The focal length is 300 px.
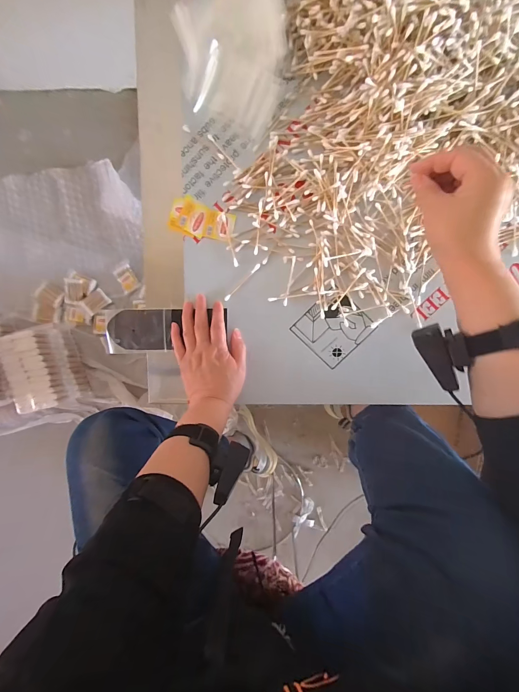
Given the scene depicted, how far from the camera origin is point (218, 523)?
903 mm

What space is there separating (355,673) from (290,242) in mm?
474

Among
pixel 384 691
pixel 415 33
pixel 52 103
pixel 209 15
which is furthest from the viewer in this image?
pixel 52 103

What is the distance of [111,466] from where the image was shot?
17.61 inches

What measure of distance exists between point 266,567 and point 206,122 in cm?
70.3

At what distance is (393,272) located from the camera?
1.453ft

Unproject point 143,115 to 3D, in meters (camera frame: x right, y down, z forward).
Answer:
(-0.162, -0.321, 0.434)

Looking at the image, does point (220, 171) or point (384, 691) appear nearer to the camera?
point (384, 691)

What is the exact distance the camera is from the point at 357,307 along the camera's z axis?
447 millimetres

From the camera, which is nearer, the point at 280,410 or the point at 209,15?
the point at 209,15

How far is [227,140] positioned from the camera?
445mm

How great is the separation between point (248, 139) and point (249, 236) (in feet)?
0.45

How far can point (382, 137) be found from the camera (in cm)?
39.7

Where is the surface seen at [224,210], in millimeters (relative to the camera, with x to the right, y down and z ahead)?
(-49, -193, 445)

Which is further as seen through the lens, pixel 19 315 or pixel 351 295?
pixel 19 315

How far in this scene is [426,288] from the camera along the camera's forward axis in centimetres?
44.3

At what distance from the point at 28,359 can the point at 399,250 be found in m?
0.88

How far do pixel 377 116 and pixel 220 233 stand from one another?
25.0cm

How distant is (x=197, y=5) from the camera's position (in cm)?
40.7

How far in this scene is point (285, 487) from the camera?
3.023 feet

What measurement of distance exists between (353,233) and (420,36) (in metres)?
0.21

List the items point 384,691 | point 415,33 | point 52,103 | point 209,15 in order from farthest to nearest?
1. point 52,103
2. point 209,15
3. point 415,33
4. point 384,691

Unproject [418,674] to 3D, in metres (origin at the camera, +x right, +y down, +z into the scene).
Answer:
(0.122, 0.251, 0.225)
